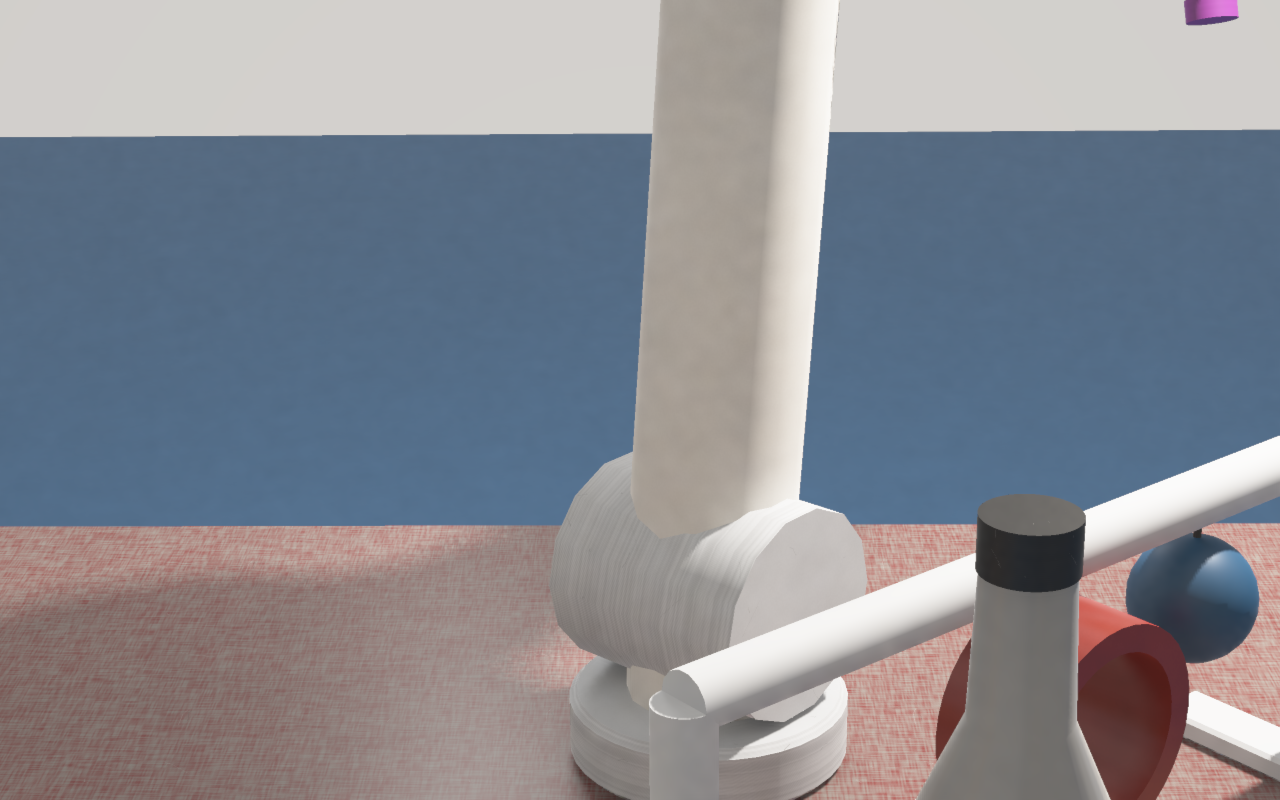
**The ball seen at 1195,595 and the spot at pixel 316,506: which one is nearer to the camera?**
The ball seen at 1195,595.

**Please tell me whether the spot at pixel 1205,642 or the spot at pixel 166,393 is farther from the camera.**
The spot at pixel 166,393.

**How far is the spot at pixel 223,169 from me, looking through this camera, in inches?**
Roughly 193.4 inches.

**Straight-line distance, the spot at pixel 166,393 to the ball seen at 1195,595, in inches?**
Roughly 109.8 inches.

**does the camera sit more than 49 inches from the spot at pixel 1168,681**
No.

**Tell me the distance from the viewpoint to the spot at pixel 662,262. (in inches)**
Roughly 40.2 inches.

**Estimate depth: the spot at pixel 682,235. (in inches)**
Roughly 39.7 inches.

